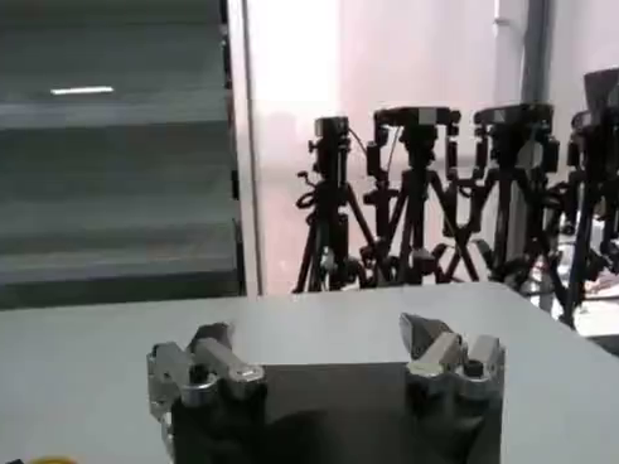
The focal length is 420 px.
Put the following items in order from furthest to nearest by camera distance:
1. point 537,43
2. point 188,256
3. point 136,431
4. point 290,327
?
point 537,43 > point 188,256 > point 290,327 > point 136,431

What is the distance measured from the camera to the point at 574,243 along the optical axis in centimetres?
126.9

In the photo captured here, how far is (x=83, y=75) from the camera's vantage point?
131.1 cm

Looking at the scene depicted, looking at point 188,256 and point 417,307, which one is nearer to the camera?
point 417,307

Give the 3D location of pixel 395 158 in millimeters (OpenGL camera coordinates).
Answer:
(261, 224, -1275)

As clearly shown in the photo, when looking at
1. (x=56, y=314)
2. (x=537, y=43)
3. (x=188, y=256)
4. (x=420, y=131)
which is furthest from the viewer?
(x=537, y=43)

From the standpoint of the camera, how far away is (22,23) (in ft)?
4.175

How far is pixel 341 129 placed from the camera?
3.382 feet

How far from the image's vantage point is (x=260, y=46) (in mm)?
1442

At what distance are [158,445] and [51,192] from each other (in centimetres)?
128.9

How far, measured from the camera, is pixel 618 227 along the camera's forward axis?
3.818ft

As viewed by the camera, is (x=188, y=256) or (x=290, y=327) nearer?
(x=290, y=327)

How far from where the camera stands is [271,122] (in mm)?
1485

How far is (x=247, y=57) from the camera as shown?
4.608 feet

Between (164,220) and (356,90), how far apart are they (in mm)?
829

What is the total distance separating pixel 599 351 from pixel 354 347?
249mm

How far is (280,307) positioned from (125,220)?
1000 mm

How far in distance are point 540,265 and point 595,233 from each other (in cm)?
25.1

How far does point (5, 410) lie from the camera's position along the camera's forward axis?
14.09 inches

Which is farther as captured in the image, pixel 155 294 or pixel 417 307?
pixel 155 294

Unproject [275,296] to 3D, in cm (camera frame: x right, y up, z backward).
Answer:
(-4.8, -9.2, -59.6)

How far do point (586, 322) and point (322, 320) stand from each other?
5.964 feet

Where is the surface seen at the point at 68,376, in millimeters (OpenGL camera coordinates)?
(-237, -142, -407)
